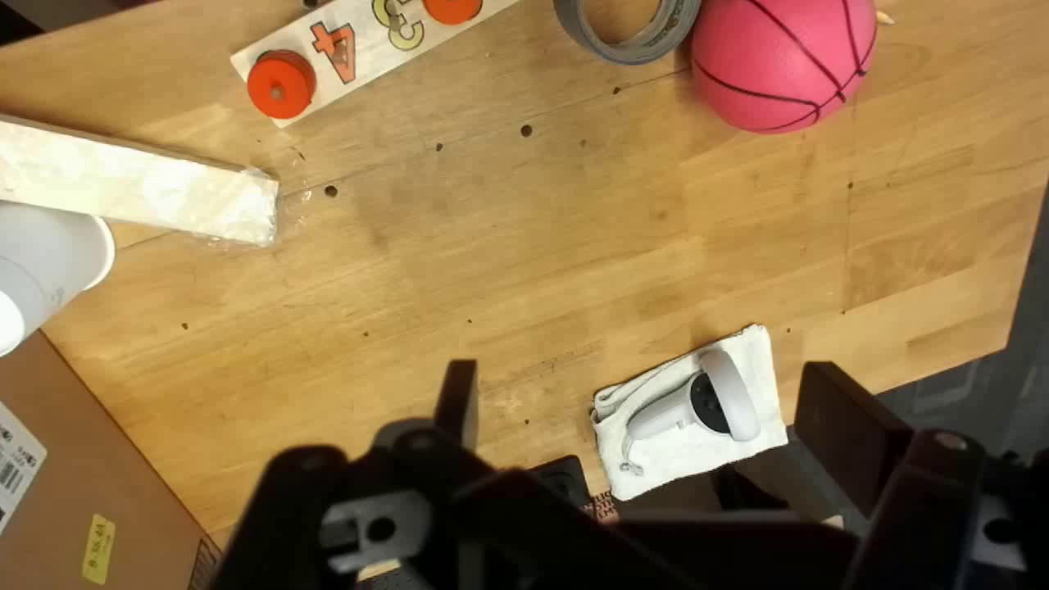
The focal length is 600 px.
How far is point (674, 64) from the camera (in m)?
0.476
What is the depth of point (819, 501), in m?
1.031
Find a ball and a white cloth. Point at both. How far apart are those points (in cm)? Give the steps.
Ball: pixel (781, 50), depth: about 37.6 cm
White cloth: pixel (686, 451), depth: about 70.3 cm
Offset across the image: about 33.6 cm
Depth offset = 70.3 - 37.6 = 32.7 cm
Straight-line distance = sqrt(offset across the image^2 + depth offset^2) = sqrt(33.6^2 + 32.7^2) = 46.9 cm
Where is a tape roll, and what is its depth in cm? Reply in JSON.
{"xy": [665, 31], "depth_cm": 42.6}
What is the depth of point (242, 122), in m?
0.424
